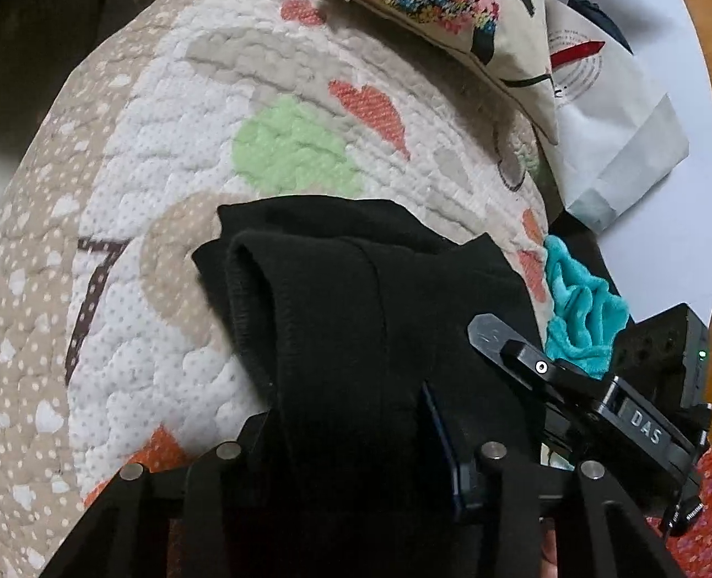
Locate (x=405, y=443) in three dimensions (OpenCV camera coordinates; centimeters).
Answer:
(1.7, 5.4, 10.9)

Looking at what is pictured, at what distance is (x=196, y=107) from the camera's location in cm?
15.6

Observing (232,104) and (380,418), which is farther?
(232,104)

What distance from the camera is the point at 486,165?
0.42 m

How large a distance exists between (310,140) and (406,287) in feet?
0.42

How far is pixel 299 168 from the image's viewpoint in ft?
0.63

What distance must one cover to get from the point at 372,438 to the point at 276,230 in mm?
101

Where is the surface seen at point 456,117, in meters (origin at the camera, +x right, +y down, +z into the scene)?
(0.125, -0.217, 0.375)

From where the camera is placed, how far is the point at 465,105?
38.5cm

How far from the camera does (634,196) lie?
1.559 feet

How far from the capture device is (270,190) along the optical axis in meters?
0.17

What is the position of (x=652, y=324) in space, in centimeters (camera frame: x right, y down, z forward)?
(19.4, 2.2, 15.8)

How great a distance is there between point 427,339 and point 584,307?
0.42 meters

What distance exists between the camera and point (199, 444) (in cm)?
11.3

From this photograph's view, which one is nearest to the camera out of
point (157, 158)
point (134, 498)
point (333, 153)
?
point (134, 498)

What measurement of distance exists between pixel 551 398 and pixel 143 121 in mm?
239

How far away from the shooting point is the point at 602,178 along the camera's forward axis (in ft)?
1.54

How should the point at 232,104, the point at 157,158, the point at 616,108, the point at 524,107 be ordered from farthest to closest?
the point at 616,108, the point at 524,107, the point at 232,104, the point at 157,158

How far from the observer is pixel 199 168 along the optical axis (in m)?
0.15

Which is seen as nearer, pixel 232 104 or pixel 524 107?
pixel 232 104

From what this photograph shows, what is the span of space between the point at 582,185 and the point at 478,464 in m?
0.61

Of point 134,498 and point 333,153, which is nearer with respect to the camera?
point 134,498

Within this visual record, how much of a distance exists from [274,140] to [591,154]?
1.859 ft
